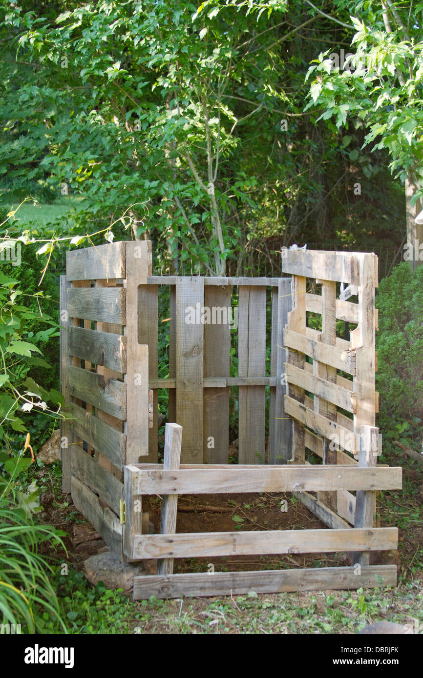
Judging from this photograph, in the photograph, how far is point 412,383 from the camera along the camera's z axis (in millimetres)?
5352

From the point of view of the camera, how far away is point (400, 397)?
5.29 metres

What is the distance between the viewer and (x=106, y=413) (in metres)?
4.01

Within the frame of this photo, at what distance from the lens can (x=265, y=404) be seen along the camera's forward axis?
502 cm

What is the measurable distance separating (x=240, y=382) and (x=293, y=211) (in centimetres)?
592

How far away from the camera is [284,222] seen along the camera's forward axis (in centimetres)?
1045

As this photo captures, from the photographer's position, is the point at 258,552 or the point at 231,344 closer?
the point at 258,552

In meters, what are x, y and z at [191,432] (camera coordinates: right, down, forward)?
(-0.16, 0.73, 4.45)

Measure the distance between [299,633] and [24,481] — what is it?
2.87m

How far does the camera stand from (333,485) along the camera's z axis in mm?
3344

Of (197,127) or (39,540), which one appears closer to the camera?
(39,540)

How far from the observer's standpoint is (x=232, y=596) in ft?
10.6

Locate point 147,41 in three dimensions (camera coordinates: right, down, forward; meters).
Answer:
(-0.63, -2.93, 5.60)

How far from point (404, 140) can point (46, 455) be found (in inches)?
162

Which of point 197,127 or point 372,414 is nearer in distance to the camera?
point 372,414

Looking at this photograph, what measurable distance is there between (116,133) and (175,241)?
3.94ft

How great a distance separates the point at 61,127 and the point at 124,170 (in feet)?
2.63

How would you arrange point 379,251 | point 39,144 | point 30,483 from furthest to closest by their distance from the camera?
point 379,251 → point 39,144 → point 30,483

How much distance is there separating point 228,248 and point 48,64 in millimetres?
2809

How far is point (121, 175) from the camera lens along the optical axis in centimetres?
568

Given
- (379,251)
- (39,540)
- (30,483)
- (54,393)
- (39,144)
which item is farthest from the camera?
(379,251)

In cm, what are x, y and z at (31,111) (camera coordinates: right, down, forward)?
(-197, -249, 624)
